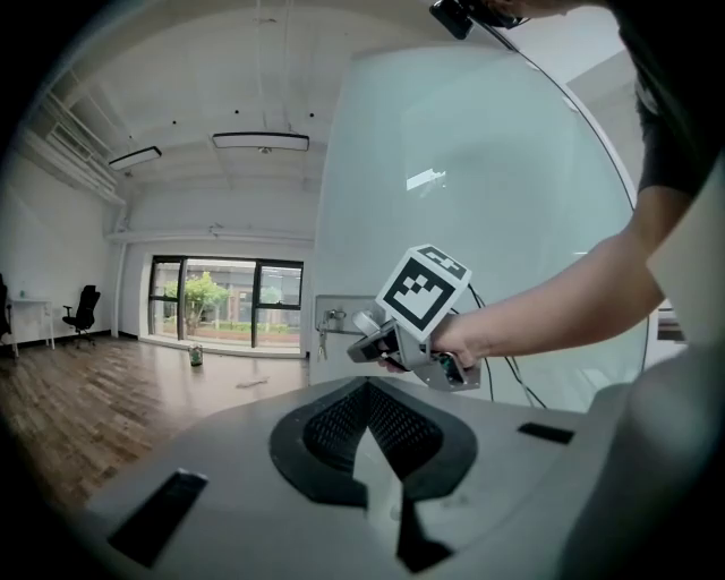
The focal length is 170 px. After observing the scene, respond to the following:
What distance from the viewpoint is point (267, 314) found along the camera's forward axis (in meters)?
3.18

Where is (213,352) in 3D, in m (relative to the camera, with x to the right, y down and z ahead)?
(-2.831, 1.180, 2.511)

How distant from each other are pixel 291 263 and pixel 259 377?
2.17 m

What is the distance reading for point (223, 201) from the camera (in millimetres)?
2579

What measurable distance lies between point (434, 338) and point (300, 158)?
3446 millimetres

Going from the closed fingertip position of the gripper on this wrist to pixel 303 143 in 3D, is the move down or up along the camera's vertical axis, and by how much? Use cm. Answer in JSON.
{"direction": "up", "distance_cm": 185.3}

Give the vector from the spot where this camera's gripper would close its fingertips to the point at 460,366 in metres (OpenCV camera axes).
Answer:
(0.100, 0.031, 0.056)

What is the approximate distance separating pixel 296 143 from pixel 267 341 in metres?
3.43

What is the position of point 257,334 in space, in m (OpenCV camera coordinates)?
(-2.157, 0.904, 3.112)

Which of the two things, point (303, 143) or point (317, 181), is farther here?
point (317, 181)

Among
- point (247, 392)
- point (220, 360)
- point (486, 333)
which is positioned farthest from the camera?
point (220, 360)

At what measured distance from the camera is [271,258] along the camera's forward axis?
3080mm

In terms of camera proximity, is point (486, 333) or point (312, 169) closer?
point (486, 333)

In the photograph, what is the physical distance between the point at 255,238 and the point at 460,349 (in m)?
3.34

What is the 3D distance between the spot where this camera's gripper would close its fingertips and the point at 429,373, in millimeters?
104

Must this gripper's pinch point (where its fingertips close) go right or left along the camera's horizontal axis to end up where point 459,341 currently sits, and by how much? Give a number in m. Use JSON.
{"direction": "right", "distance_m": 0.094}

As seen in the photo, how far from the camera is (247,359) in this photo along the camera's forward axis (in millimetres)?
2557

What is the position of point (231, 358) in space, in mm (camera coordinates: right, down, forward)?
(-2339, 1210, 2477)

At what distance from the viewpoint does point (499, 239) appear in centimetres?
63.6

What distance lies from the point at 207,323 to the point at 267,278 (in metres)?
1.66

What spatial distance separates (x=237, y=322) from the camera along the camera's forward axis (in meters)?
3.00

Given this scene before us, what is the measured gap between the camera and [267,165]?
2.49 metres

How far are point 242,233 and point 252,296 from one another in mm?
1273

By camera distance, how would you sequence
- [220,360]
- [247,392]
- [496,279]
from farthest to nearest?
[220,360] → [247,392] → [496,279]

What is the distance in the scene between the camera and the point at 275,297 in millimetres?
3233

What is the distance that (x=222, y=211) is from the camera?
8.458 feet
